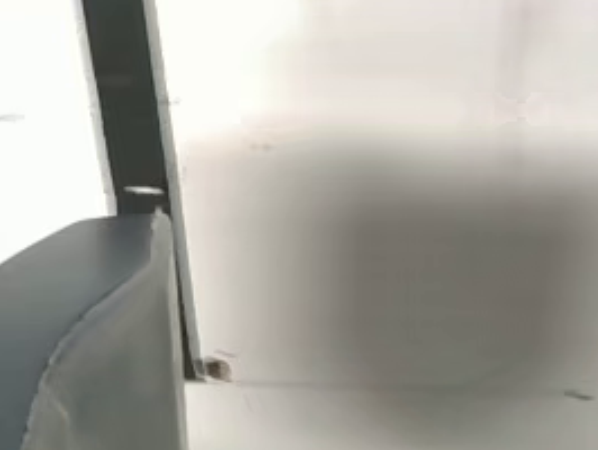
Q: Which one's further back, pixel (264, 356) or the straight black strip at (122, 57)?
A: Pixel (264, 356) is deeper.
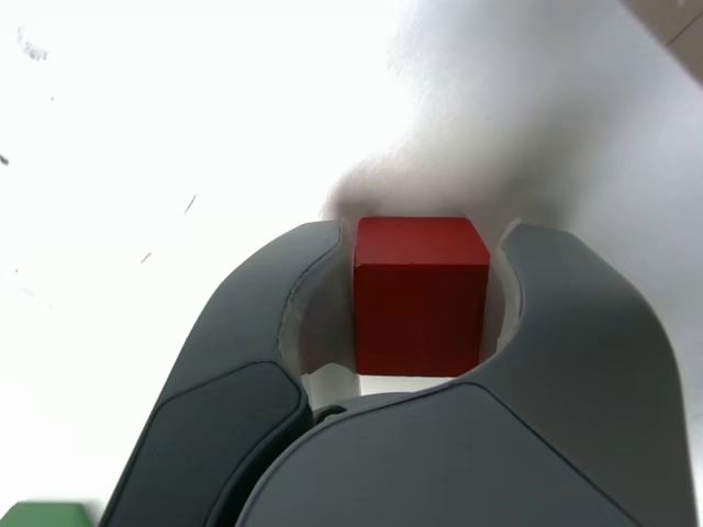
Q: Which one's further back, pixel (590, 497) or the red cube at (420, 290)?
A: The red cube at (420, 290) is deeper.
